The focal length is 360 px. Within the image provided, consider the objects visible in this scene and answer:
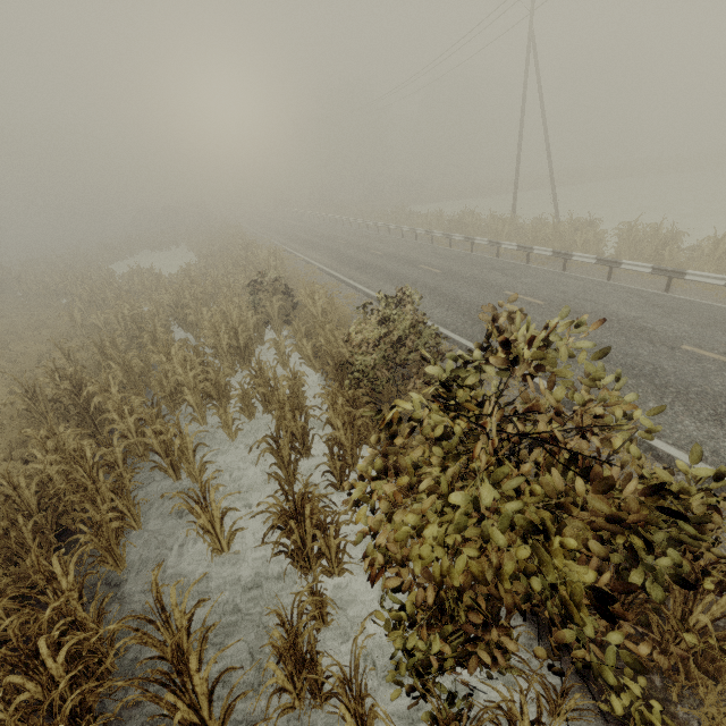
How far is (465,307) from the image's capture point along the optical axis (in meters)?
12.8

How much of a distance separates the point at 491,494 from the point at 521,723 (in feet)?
7.39

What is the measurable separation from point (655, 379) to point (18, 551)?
12.1 metres

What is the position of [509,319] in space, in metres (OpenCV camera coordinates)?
(1.70, -0.50, 4.20)

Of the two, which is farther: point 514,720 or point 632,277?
point 632,277

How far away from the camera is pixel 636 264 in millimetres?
12594

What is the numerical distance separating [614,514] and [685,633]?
8.13 feet

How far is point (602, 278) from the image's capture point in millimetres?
14406

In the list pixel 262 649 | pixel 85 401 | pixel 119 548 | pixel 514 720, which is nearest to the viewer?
pixel 514 720

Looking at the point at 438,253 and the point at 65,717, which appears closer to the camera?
the point at 65,717

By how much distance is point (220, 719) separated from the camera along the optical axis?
380 centimetres

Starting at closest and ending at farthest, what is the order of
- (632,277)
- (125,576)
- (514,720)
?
(514,720) → (125,576) → (632,277)

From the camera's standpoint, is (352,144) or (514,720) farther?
(352,144)

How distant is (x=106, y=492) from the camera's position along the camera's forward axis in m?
6.01

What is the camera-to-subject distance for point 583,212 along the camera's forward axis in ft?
102

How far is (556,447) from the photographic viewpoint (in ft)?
8.78

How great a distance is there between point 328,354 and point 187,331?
852cm

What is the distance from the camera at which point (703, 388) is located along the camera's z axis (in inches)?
289

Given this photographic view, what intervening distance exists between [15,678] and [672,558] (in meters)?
5.80
